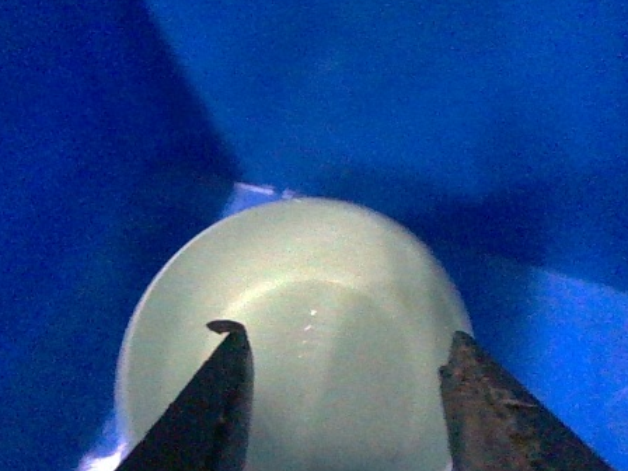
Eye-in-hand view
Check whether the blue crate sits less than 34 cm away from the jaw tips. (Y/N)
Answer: Y
